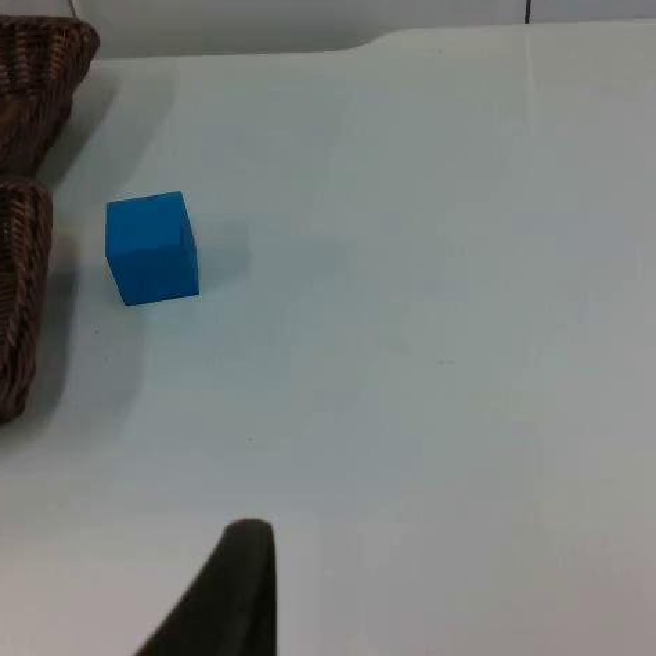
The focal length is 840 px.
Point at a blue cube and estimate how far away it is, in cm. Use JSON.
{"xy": [154, 248], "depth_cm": 52.2}
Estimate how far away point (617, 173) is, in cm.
59.6
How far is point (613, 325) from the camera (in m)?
0.508
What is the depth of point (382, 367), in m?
0.505
